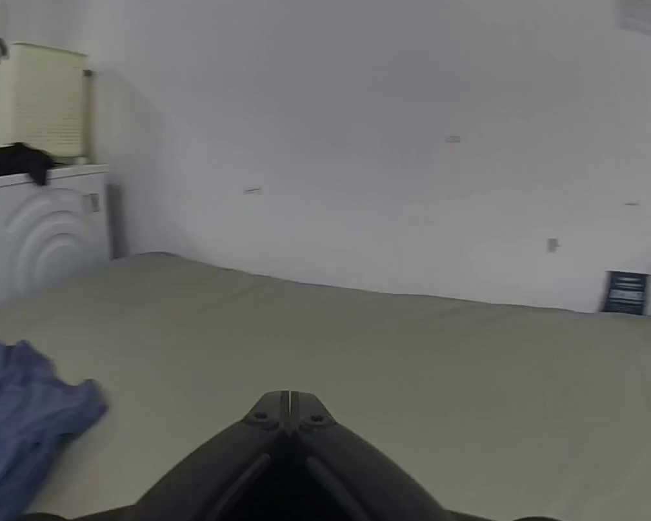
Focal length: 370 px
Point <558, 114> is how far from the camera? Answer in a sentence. It's roughly 0.888 metres from the lens.
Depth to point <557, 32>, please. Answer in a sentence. The depth is 0.818 metres.
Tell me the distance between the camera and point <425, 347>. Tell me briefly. Estimated at 0.752 metres.
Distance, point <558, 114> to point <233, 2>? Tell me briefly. Just about 1.127 metres.
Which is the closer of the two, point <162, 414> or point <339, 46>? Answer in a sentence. It looks like point <162, 414> is nearer.
